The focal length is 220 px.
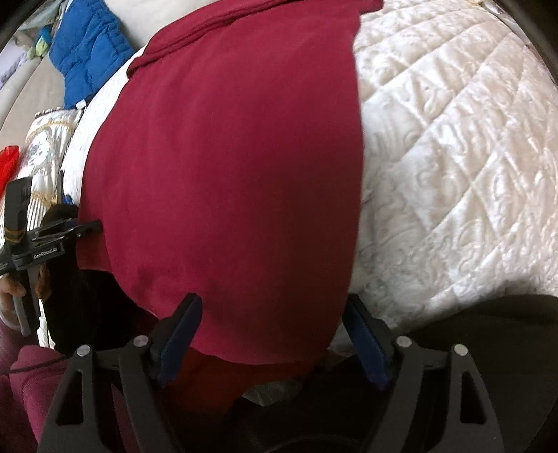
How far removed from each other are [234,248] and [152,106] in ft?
0.518

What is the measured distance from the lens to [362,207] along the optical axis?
3.66 inches

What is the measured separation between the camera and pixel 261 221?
4.30 inches

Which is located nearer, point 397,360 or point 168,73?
point 397,360

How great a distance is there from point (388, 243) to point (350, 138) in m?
0.052

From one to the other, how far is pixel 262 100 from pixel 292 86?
0.061ft

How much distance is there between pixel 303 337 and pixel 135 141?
8.34 inches

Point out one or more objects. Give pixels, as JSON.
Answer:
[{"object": "blue padded cushion", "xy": [89, 56]}]

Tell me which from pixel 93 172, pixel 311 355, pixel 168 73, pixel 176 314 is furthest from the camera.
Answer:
pixel 93 172

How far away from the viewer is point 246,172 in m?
0.110

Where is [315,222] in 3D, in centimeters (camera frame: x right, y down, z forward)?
(1.7, -0.2, 10.2)

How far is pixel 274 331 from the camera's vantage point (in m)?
0.110

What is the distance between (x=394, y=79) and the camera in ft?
0.292

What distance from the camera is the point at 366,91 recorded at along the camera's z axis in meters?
0.094

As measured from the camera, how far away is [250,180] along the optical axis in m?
0.110

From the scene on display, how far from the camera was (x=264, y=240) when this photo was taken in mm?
109

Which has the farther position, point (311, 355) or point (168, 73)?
point (168, 73)

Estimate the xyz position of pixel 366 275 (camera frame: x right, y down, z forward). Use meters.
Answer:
(0.043, 0.023, 0.099)
